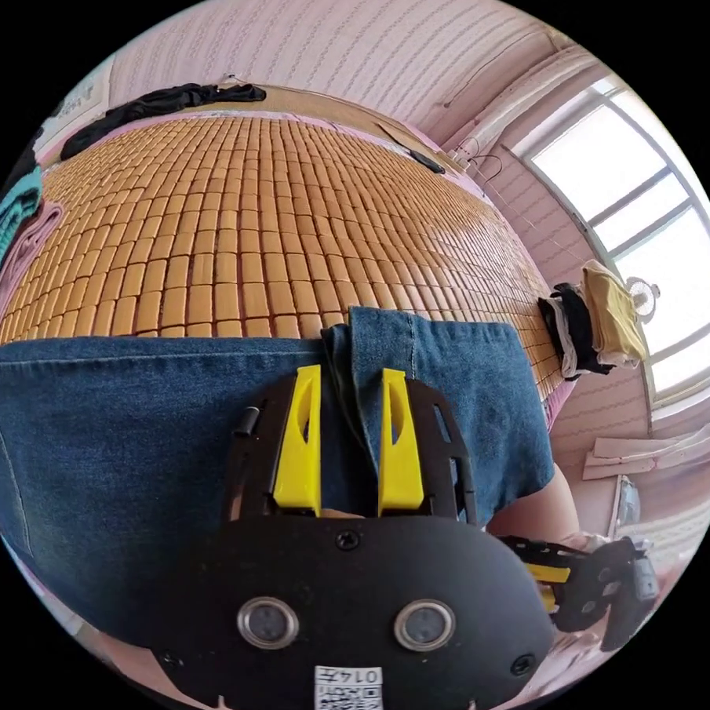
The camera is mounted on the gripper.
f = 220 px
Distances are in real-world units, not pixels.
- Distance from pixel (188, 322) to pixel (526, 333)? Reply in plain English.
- The segment joining pixel (526, 333) and pixel (188, 322) has a length of 60.5 centimeters.
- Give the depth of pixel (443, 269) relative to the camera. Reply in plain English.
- The distance between the lens and pixel (443, 269) is 34.0 centimeters.
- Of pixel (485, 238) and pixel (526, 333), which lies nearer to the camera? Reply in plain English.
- Comparing pixel (485, 238) and pixel (526, 333), the smaller distance from the camera belongs to pixel (526, 333).
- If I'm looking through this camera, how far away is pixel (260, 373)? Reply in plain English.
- Pixel (260, 373) has a depth from the camera of 15.0 centimeters.
